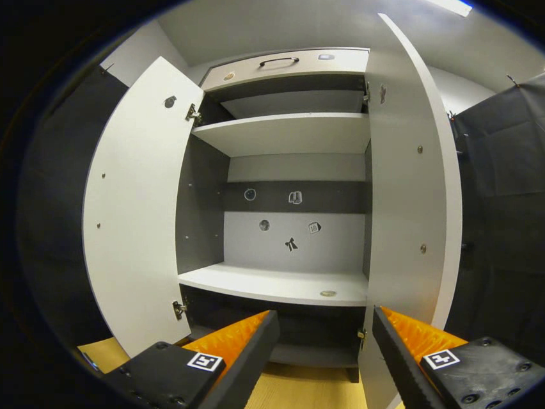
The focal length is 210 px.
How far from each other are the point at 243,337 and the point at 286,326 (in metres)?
0.556

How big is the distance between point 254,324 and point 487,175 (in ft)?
3.796

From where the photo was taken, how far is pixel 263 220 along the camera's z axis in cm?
72.3

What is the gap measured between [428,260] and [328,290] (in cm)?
34.7

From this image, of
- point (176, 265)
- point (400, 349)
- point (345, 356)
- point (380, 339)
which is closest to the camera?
point (400, 349)

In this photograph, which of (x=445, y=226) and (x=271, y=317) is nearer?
(x=445, y=226)

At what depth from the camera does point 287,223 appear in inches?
27.34

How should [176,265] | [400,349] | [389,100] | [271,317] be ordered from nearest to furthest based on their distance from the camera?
[400,349]
[271,317]
[389,100]
[176,265]

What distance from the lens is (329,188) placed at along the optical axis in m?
0.659

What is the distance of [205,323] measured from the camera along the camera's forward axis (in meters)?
0.547

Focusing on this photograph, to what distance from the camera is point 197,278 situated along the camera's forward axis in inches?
19.24

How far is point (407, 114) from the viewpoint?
0.541ft

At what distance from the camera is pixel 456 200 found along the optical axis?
0.099m

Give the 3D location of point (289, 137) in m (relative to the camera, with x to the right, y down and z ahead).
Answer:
(0.041, -0.217, 0.562)

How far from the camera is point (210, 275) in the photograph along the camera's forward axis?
0.535 metres

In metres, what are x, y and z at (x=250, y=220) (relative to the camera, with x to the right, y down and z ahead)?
(-0.081, 0.064, 0.739)

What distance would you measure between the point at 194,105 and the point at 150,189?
0.284m

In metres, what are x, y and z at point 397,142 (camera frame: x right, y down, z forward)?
(0.145, -0.090, 0.204)

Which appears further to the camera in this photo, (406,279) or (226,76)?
(226,76)

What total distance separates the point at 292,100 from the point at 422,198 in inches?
22.91

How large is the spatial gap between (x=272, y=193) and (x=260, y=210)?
0.272 ft

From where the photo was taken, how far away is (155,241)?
1.359 feet

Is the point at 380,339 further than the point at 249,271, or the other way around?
the point at 249,271
